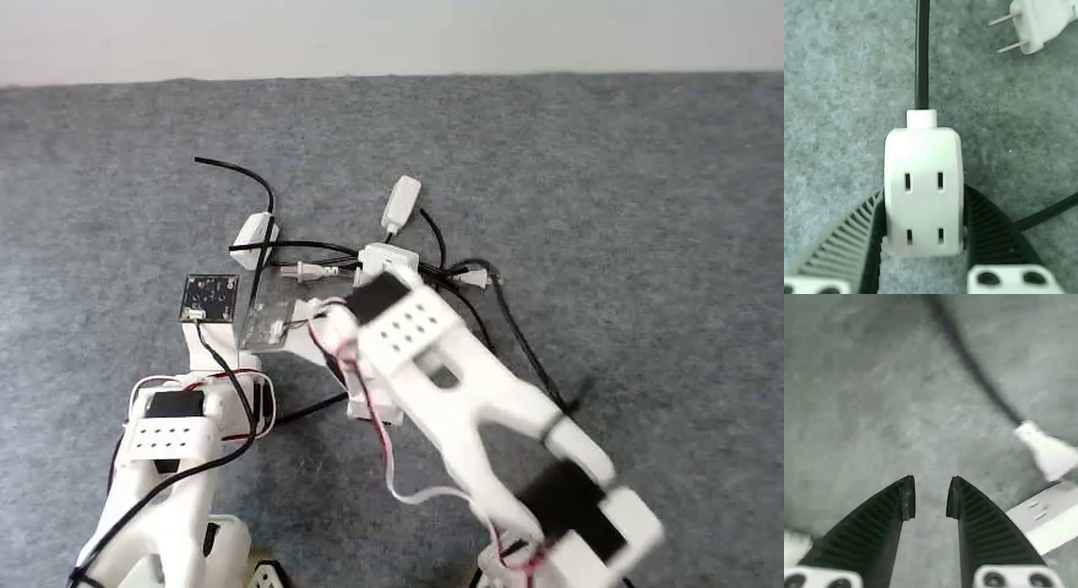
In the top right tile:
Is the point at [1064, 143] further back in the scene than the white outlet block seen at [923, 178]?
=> Yep.
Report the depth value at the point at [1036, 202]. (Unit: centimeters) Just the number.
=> 14
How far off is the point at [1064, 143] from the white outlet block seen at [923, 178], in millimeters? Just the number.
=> 82
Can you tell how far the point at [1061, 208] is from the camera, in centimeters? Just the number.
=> 13
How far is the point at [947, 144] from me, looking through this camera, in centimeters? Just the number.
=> 9
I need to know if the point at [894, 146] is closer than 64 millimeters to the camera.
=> Nope.
